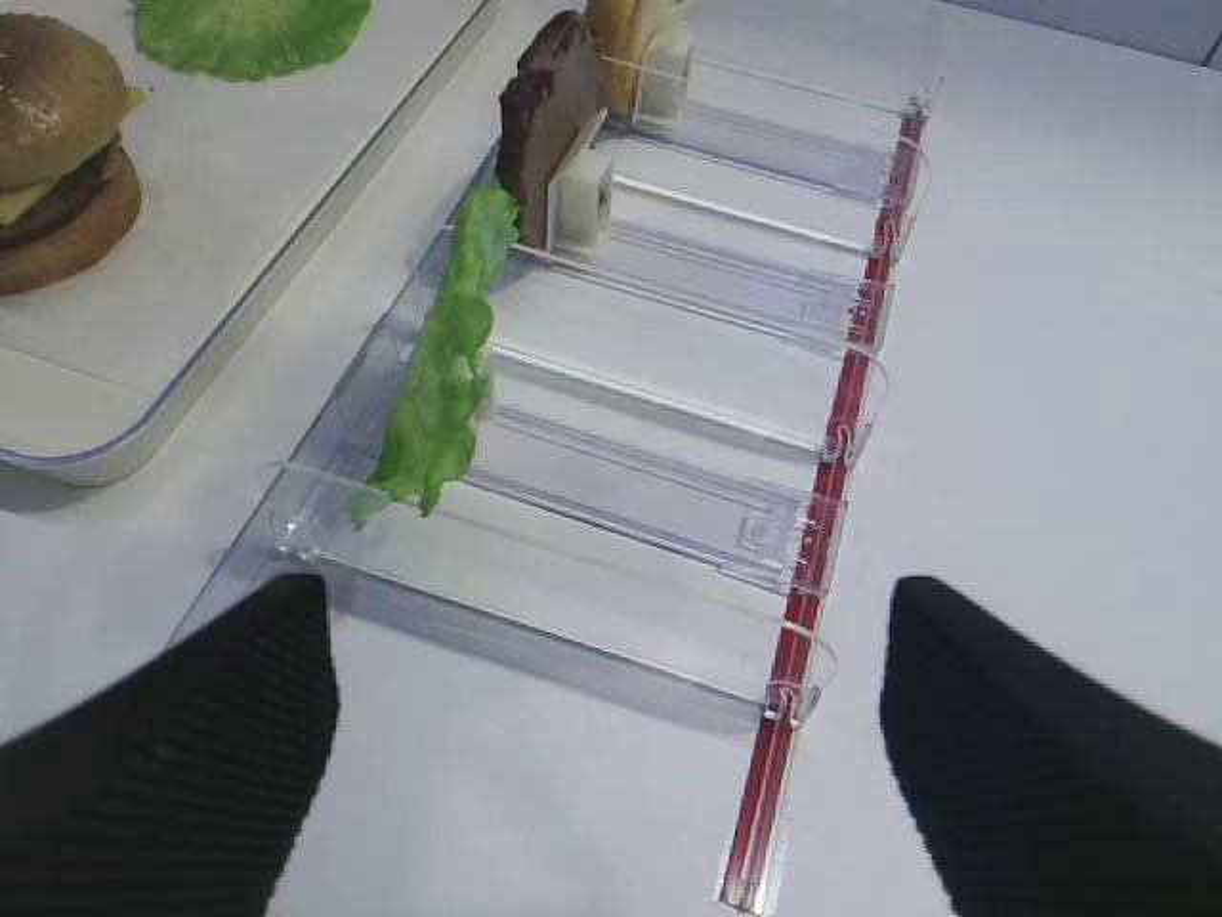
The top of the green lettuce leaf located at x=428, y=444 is 10.8 centimetres above the tabletop.
